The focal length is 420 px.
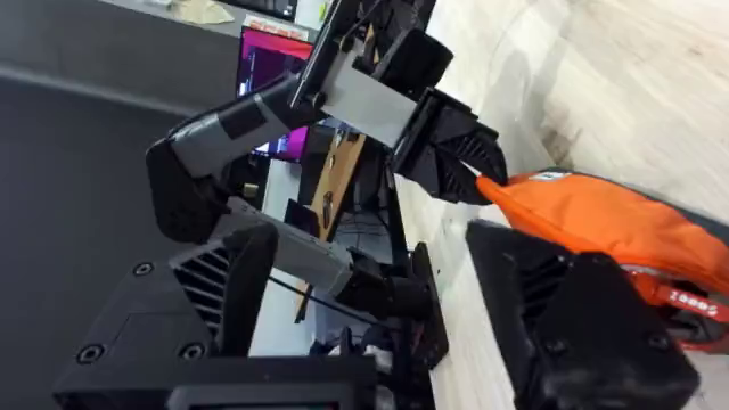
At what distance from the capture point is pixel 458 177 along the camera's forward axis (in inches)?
16.49

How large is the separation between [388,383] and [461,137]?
4.900ft

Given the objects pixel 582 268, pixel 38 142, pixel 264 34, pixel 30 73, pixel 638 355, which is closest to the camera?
pixel 638 355

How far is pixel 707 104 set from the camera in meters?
0.291

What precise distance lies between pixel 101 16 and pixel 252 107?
3.232m

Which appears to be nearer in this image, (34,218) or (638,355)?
(638,355)

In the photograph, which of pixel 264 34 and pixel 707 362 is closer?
pixel 707 362

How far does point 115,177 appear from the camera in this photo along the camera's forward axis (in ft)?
9.447

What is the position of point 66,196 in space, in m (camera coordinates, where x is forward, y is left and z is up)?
(2.664, 1.938, 0.017)

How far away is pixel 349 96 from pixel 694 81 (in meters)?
0.299

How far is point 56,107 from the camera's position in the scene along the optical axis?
3050 millimetres

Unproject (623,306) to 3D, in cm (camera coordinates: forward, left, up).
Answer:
(11.7, -7.2, -3.1)

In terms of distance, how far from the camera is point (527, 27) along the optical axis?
53.2cm

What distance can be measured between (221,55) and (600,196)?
3392 mm

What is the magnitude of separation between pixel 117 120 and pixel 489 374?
350.3 centimetres

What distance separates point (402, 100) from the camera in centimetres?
45.5

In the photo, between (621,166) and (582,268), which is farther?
(621,166)

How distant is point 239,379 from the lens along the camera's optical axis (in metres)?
0.097

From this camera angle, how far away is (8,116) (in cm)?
286.3

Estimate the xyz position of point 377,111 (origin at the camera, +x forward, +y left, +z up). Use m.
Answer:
(0.457, -0.009, 0.097)

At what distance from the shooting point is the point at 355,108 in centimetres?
45.6

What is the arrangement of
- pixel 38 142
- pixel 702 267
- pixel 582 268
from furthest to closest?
1. pixel 38 142
2. pixel 702 267
3. pixel 582 268

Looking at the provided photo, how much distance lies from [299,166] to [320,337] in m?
1.577
